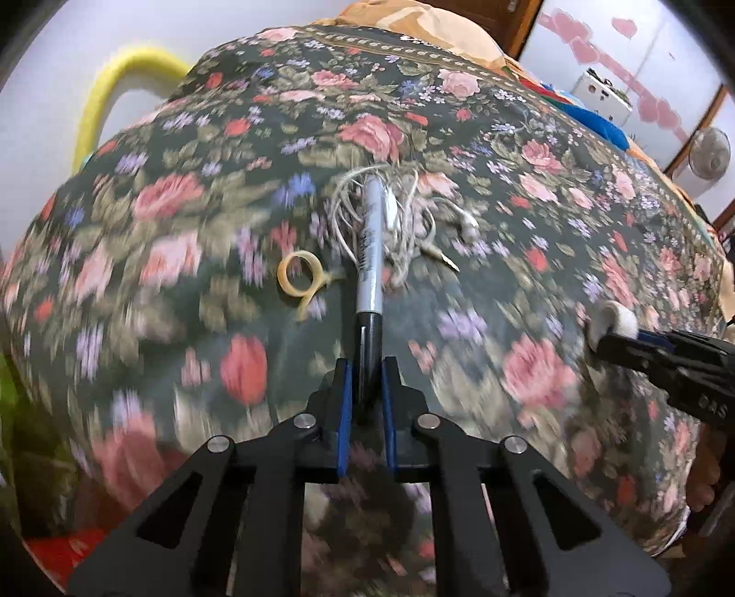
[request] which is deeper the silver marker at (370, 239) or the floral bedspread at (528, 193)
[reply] The floral bedspread, I'd say.
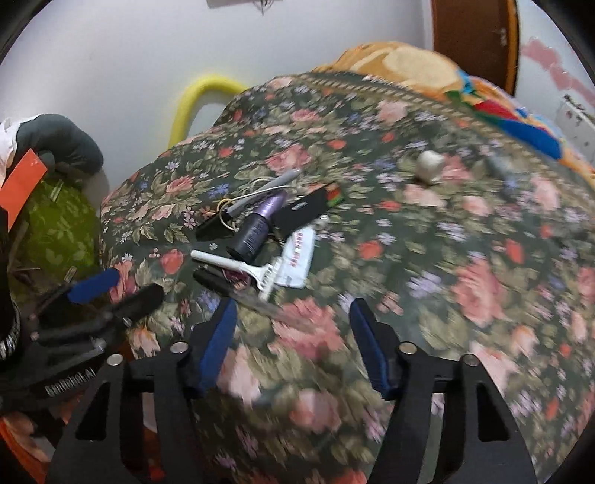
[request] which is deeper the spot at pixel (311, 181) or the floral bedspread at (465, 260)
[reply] The spot at pixel (311, 181), I'd say.
